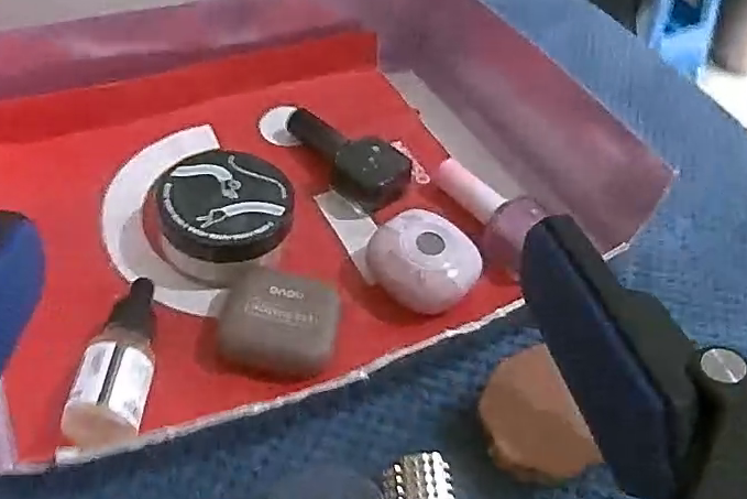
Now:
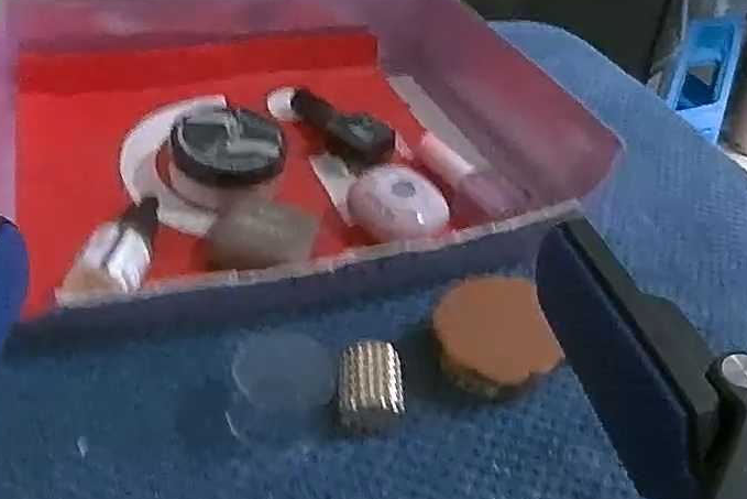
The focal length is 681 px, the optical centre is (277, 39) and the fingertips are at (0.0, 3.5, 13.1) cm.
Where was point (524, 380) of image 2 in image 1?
[580, 470]
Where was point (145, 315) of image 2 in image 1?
[158, 449]
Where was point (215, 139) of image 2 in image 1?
[208, 202]
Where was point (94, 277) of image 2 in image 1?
[94, 415]
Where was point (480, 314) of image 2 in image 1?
[530, 398]
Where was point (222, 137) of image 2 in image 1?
[217, 197]
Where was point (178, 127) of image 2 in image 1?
[164, 183]
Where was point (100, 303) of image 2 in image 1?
[106, 455]
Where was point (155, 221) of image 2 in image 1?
[152, 311]
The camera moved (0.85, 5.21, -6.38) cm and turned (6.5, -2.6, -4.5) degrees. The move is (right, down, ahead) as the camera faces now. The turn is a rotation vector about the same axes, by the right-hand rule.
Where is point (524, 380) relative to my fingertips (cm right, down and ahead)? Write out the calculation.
Match in image 1: (580, 470)
Lens distortion: too large to triangulate
Depth ≈ 23.3 cm
Right of the camera ≈ 9.8 cm
Down from the camera ≈ 13.5 cm
From the fingertips = (right, down, depth) - fingertips = (9.8, 13.5, 23.3) - (0.0, 3.5, 13.1) = (9.8, 10.0, 10.2) cm
Would the fingertips close on that exact spot? no
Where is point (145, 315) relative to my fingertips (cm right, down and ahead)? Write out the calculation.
Match in image 1: (158, 449)
Lens distortion: too large to triangulate
Depth ≈ 25.2 cm
Right of the camera ≈ -5.3 cm
Down from the camera ≈ 11.0 cm
From the fingertips = (right, down, depth) - fingertips = (-5.3, 11.0, 25.2) - (0.0, 3.5, 13.1) = (-5.3, 7.5, 12.1) cm
Would the fingertips close on that exact spot? no
